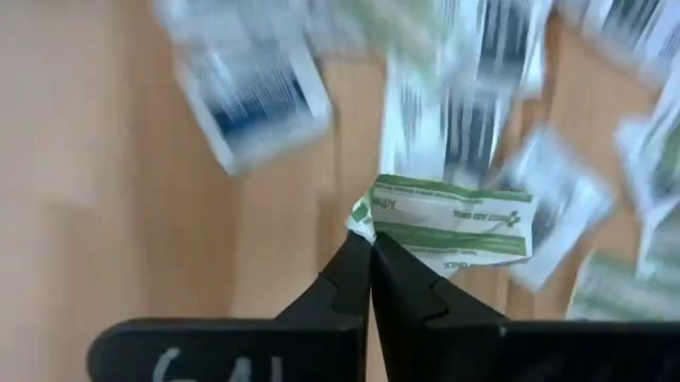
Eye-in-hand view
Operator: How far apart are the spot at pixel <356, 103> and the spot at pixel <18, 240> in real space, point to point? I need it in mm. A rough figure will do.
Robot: The vector from the spot at pixel <356, 103> to the spot at pixel <18, 240> has a length of 136mm.
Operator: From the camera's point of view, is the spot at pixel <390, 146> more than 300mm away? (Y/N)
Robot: N.
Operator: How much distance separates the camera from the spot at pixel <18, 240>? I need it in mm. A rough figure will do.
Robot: Seen from the camera, the spot at pixel <18, 240> lies at a depth of 125mm.
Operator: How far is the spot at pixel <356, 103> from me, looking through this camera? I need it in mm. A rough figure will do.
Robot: From the viewpoint of this photo, the spot at pixel <356, 103> is 138mm away.
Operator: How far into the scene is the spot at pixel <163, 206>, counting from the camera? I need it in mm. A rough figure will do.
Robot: The distance between the lens and the spot at pixel <163, 206> is 131mm.
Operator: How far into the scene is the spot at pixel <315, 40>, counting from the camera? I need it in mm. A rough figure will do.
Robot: From where the picture was taken, the spot at pixel <315, 40> is about 132mm away.
